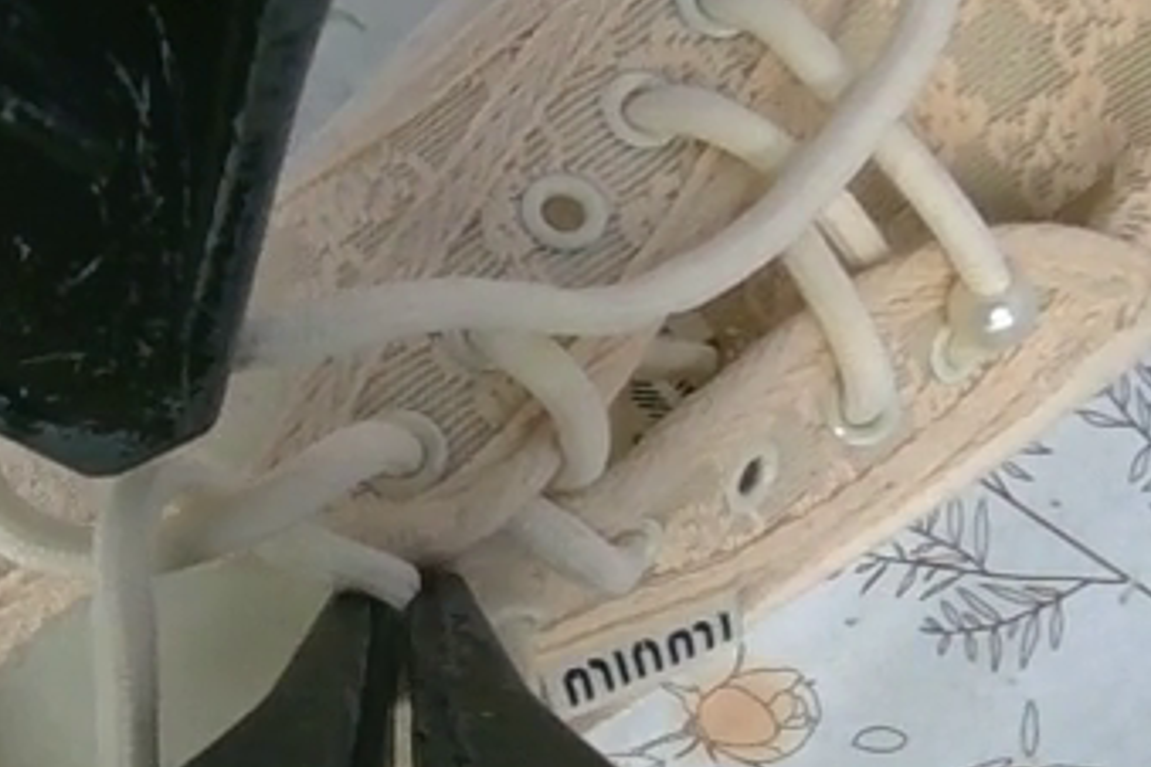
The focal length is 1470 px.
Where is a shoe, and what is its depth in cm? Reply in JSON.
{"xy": [891, 72], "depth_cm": 15.0}
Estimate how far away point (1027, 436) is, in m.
0.183
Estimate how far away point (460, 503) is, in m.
0.140
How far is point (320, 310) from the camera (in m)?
0.123
